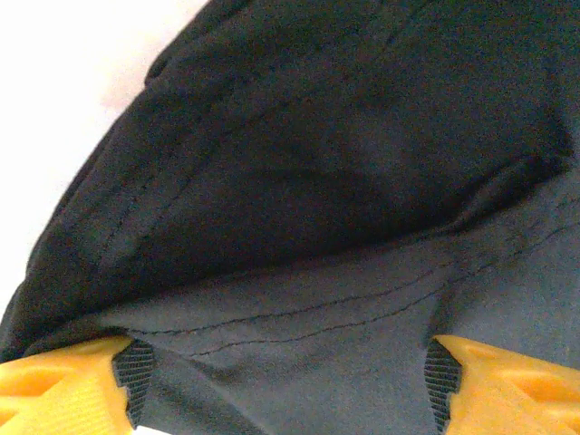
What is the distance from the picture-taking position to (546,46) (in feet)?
0.273

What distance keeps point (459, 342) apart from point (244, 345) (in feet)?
0.179

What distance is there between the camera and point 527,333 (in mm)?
119

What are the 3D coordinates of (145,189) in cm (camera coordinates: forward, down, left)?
(7.8, -0.7, 3.0)

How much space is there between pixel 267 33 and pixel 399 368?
0.338 feet

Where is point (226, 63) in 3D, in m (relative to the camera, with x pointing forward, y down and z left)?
(0.071, -0.031, 0.012)

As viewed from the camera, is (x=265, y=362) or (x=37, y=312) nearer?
(x=37, y=312)

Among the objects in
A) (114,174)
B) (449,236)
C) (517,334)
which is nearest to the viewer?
(114,174)

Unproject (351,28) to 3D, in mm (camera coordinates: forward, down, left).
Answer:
(73, -39, -14)

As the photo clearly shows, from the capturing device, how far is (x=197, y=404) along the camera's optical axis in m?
0.103

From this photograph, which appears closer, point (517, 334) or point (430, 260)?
point (430, 260)

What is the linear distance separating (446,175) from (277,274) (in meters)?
0.051

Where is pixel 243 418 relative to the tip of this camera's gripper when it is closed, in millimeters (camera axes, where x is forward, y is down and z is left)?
(16, 27, 13)

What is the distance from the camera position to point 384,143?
8.6 cm

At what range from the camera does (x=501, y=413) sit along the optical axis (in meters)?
0.063

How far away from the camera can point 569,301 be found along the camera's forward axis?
0.116m

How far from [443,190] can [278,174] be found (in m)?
0.044

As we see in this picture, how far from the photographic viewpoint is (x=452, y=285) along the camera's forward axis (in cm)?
10.4

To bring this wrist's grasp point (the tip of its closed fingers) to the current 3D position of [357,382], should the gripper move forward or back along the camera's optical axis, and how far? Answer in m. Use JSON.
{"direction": "forward", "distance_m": 0.019}

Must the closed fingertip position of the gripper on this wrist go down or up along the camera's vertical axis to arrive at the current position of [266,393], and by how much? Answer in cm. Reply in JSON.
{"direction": "down", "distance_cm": 1.8}

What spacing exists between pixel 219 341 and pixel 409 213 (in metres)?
0.060

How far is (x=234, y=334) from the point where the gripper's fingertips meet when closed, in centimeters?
1.5

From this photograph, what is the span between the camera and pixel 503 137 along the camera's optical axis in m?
0.092

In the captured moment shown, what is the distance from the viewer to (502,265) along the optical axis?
10.4 cm

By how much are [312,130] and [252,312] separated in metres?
0.049

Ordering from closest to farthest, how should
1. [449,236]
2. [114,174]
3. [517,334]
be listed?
[114,174], [449,236], [517,334]
